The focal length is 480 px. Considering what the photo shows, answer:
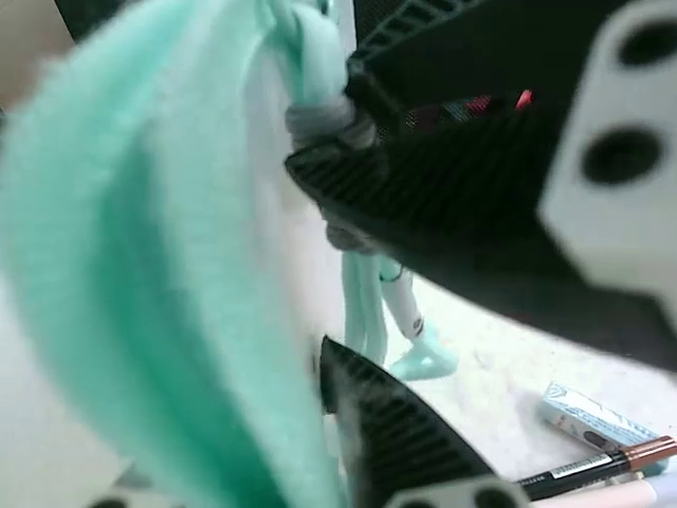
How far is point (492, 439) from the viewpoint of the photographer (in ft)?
0.79

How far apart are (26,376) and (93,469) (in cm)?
8.6

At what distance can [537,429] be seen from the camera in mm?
246

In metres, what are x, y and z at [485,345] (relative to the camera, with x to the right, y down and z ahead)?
(0.087, 0.054, 0.287)

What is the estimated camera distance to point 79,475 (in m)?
0.24

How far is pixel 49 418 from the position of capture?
264 mm

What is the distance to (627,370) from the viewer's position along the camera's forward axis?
271 mm

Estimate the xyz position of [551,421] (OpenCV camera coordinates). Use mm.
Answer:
(108, 85, 246)

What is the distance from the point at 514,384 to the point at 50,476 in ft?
0.81

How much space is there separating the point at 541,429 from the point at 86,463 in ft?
0.76

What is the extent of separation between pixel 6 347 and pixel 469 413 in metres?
0.29

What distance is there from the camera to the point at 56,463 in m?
0.24

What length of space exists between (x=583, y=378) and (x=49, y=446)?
291 mm

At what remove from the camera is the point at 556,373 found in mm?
271

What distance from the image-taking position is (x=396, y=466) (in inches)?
4.45

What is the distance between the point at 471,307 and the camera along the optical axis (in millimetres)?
311

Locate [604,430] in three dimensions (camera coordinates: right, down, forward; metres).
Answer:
(0.126, 0.083, 0.229)
